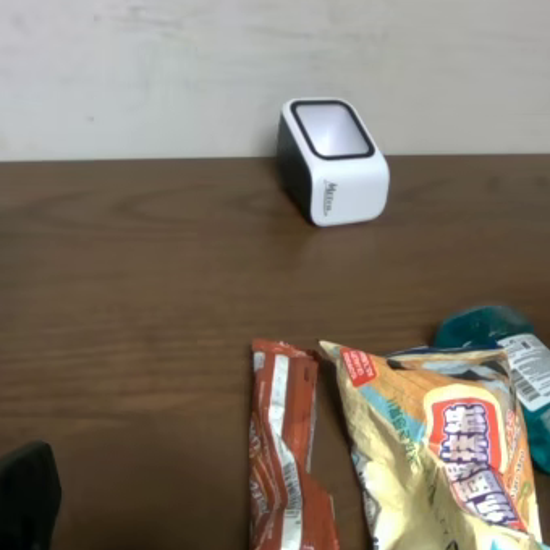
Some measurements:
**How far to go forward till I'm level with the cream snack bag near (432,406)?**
Roughly 0.167 meters.

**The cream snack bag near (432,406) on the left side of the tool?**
Nope.

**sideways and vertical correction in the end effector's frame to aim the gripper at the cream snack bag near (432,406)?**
0.073 meters right / 0.119 meters down.

